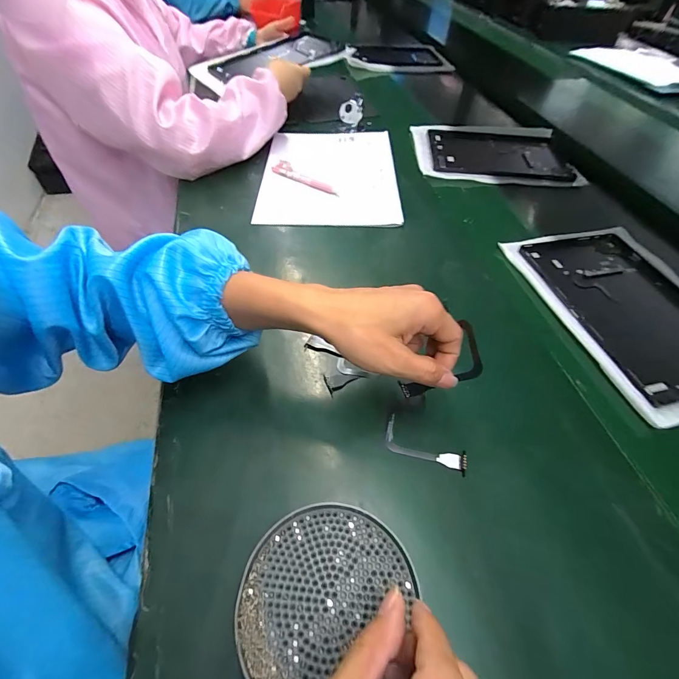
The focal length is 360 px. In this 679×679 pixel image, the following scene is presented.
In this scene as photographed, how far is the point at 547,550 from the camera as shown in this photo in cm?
25.9

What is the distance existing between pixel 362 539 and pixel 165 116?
1.952 feet

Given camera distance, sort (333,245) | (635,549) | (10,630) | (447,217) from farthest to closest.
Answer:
(447,217) > (333,245) > (635,549) > (10,630)

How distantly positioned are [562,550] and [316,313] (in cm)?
24.8

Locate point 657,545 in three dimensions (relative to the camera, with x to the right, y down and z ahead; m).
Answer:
(0.233, 0.150, 0.260)

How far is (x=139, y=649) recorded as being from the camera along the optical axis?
0.216m

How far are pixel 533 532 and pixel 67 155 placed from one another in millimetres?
932

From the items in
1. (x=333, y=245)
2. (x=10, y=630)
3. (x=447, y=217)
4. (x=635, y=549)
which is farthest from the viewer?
(x=447, y=217)

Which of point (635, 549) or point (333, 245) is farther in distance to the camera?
point (333, 245)

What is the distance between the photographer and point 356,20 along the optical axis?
1902 mm

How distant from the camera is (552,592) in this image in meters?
0.242

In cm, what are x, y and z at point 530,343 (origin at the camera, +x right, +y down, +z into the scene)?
(20.5, 0.4, 38.2)

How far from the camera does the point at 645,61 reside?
1229 millimetres

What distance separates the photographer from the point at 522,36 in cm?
138.2

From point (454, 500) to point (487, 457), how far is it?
0.049 meters

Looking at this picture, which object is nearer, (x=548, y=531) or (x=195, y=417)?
(x=548, y=531)

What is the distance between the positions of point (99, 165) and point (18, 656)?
74.4 centimetres

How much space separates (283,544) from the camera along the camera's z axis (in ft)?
0.812

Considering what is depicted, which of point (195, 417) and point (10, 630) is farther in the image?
point (195, 417)

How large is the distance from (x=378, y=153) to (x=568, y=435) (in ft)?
1.754

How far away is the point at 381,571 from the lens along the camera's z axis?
0.787ft

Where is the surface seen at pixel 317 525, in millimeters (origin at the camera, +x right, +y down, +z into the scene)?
(-15, 134, 256)

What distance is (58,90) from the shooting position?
21.72 inches
